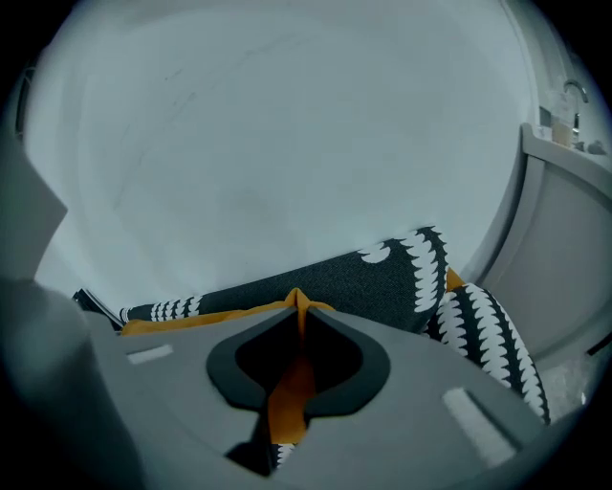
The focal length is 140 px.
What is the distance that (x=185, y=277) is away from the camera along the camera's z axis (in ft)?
0.850

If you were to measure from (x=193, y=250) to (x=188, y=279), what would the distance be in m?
0.097

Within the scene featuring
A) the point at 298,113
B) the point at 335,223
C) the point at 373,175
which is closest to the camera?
the point at 298,113

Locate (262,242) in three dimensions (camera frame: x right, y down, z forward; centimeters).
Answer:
(-6.7, -0.2, 21.6)

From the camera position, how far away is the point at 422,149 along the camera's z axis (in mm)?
143

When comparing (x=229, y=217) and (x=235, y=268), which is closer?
(x=229, y=217)

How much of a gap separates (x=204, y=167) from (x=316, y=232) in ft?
0.585

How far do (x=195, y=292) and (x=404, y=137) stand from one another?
48.2 centimetres

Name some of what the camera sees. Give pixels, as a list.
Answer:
- patterned cushion (487, 335)

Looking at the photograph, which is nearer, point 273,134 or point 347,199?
point 273,134

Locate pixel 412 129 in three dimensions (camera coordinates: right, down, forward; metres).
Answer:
(0.136, -0.146, 0.131)

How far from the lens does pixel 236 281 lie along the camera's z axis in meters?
0.262

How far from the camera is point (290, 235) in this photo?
8.31 inches

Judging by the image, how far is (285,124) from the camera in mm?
135

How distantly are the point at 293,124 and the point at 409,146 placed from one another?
0.149 metres

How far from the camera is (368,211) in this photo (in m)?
0.192

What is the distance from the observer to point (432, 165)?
15.2 centimetres

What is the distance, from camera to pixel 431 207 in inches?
7.35
